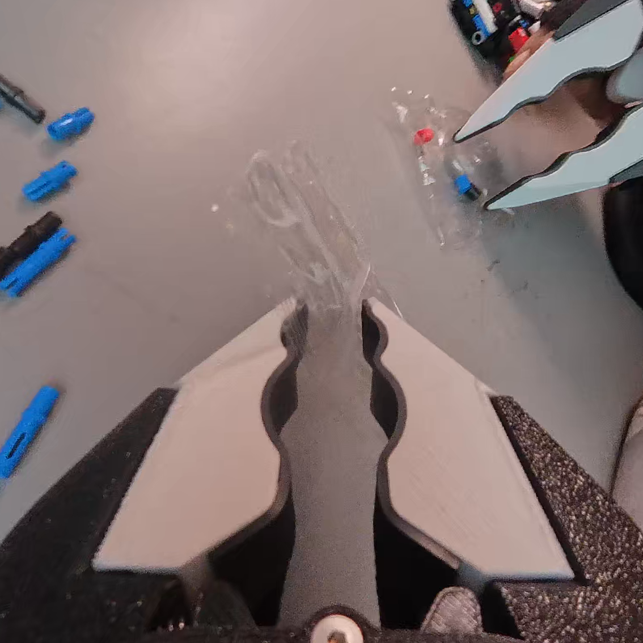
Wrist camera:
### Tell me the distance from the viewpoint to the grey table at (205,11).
198 millimetres

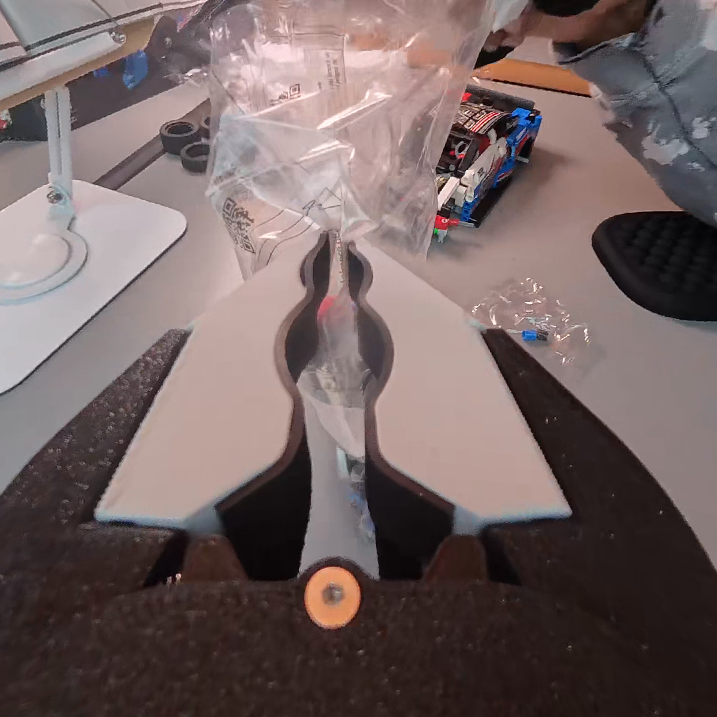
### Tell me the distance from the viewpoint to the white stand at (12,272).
371 millimetres

